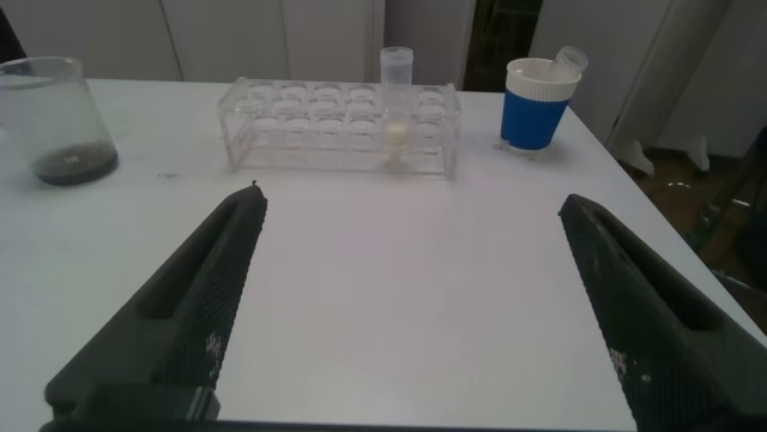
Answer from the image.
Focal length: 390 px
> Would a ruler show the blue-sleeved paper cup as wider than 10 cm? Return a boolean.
False
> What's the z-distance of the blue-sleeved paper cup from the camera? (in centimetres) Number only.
40.5
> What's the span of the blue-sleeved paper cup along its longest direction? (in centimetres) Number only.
10.6
